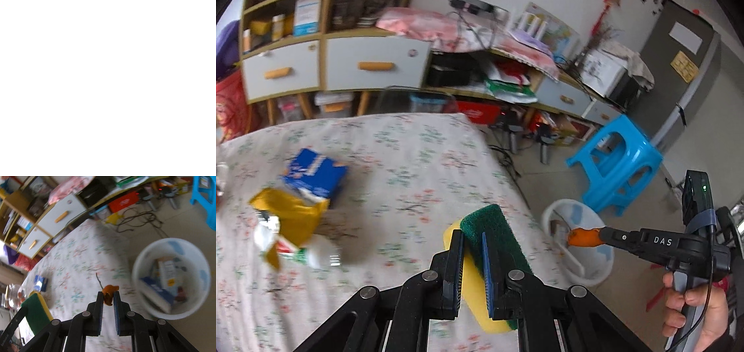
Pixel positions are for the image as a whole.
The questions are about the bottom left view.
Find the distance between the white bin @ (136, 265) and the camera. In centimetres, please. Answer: ~21.1 centimetres
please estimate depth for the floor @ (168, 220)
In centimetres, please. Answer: ~53.2 centimetres
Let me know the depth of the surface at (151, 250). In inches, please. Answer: ~8.5 inches
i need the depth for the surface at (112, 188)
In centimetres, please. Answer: ~58.3 centimetres
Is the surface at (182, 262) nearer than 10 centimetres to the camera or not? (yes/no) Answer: no
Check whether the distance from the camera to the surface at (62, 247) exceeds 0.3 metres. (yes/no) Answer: yes
